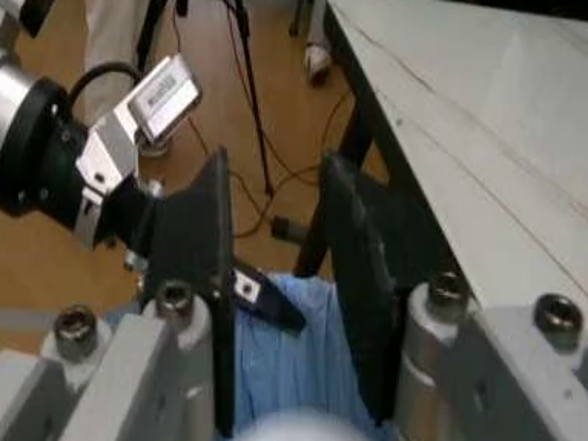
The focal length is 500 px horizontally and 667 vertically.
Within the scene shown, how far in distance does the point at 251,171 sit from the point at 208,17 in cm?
119.3

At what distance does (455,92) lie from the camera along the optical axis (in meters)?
0.627

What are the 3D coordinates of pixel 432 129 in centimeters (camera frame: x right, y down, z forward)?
(14.5, -7.4, 55.3)

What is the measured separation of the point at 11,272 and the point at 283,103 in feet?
4.322

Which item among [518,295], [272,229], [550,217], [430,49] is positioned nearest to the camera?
[518,295]

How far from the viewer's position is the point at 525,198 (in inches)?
19.30

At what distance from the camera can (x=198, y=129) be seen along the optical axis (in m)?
2.001

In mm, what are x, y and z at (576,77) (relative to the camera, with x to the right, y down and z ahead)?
(388, -151, 741)

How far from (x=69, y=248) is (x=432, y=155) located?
1195mm

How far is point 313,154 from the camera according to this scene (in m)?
2.043

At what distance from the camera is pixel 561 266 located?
43.2 cm

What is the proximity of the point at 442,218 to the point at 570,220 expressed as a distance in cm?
12.4

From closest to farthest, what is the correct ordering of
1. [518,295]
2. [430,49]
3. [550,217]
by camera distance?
1. [518,295]
2. [550,217]
3. [430,49]

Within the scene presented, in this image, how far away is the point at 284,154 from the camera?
200.7 cm

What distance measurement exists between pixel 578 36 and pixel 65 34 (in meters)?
2.250

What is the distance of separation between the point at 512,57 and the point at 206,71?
69.94 inches

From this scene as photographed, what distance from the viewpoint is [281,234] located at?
1677 millimetres

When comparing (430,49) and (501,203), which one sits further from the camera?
(430,49)

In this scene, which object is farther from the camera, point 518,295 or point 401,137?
point 401,137

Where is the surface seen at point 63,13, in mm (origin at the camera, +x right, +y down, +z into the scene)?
(-1247, -846, 2513)

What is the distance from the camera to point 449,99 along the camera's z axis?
2.017ft

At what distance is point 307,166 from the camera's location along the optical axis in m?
1.972
